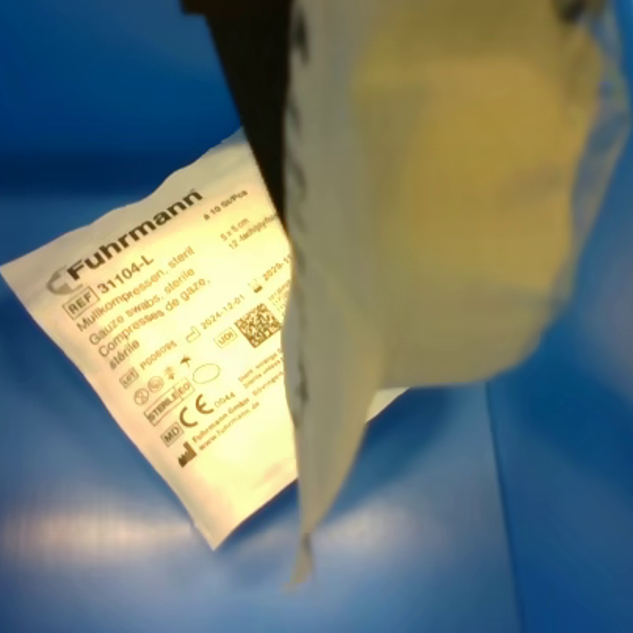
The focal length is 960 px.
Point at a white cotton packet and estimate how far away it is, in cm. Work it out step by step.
Location: (163, 296)
Edge pixels: (123, 207), (280, 489)
Size in pixels = sqrt((280 - 123)^2 + (489 - 207)^2) = 323 px
True size: about 7.9 cm
Distance from the camera = focal length * true size / size in pixels = 960 * 7.9 / 323 = 23.5 cm
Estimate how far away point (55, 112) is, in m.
0.253
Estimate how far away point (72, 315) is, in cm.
22.3
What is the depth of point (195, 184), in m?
0.248
